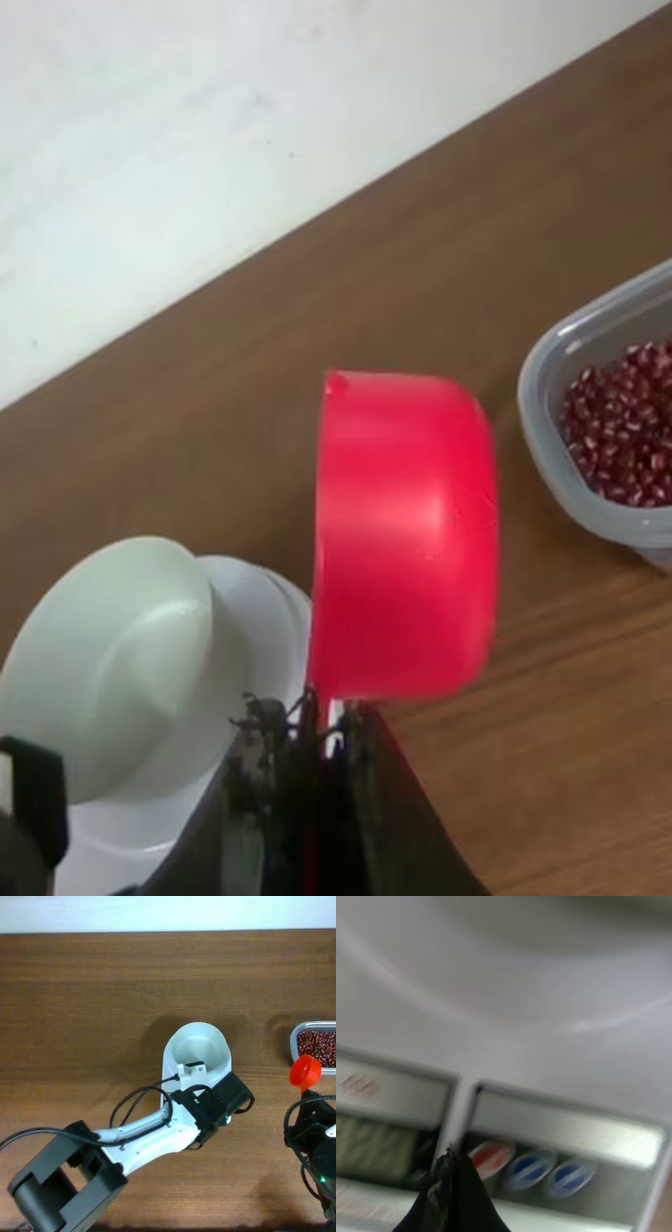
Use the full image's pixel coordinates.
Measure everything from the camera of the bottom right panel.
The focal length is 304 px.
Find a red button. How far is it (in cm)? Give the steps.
Location: (490, 1159)
Endpoints: (483, 1142), (502, 1168)
Size in the image = sqrt((502 - 483)^2 + (1168 - 1142)^2) = 32 px
Physical size ≈ 1.1 cm
Depth = focal length * physical size / size in the image = 304 * 1.1 / 32 = 10.5 cm
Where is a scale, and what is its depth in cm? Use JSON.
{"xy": [440, 1017], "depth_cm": 9.1}
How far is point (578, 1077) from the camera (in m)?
0.10
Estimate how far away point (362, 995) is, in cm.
8.8
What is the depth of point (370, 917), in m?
0.09
